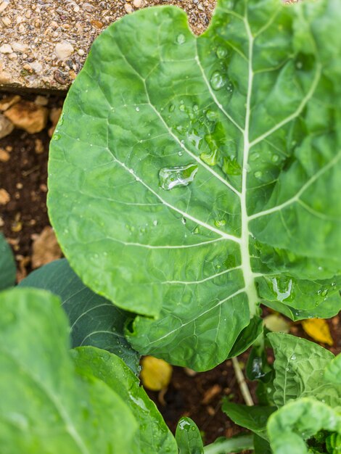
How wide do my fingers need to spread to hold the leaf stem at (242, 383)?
7 mm
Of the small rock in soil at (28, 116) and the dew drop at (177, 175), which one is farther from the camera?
the small rock in soil
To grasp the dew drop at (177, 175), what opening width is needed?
13 mm
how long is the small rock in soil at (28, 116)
34 mm
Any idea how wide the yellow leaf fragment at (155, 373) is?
28 mm
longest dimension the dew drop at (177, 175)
26 mm
